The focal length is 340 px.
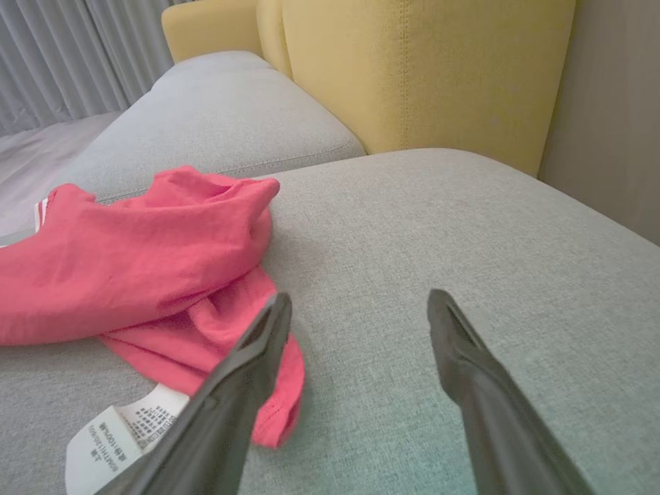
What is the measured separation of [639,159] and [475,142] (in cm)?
23.4

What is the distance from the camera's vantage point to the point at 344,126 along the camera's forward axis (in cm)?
67.0

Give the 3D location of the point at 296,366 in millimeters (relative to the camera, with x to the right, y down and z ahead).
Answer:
(-15, 53, 150)

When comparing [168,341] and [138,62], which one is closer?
[168,341]

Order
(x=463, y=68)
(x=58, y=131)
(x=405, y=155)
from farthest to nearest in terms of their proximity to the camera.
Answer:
(x=58, y=131)
(x=463, y=68)
(x=405, y=155)

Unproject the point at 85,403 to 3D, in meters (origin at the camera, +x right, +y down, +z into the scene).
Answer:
(-0.118, 0.076, 0.163)

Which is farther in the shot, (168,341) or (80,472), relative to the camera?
(168,341)

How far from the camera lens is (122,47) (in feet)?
9.892

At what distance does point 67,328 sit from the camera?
6.94 inches

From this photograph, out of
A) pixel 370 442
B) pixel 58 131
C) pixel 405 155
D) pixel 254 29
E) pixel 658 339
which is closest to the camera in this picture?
pixel 370 442

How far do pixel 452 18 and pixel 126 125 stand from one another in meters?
0.709

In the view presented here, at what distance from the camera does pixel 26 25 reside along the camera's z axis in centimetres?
280.5

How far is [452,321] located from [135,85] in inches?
150.23

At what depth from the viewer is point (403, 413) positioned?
143 mm

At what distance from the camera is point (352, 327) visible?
0.183 meters

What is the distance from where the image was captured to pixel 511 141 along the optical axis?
0.569 meters

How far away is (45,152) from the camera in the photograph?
2.307 meters

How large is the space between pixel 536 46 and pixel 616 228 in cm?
38.3

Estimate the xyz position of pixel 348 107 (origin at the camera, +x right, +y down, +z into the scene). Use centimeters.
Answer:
(3.8, -27.9, 70.1)

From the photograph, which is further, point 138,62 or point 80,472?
point 138,62

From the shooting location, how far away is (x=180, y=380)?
16.2 centimetres

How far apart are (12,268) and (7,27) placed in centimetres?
388.1

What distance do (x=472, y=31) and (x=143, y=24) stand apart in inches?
134.18
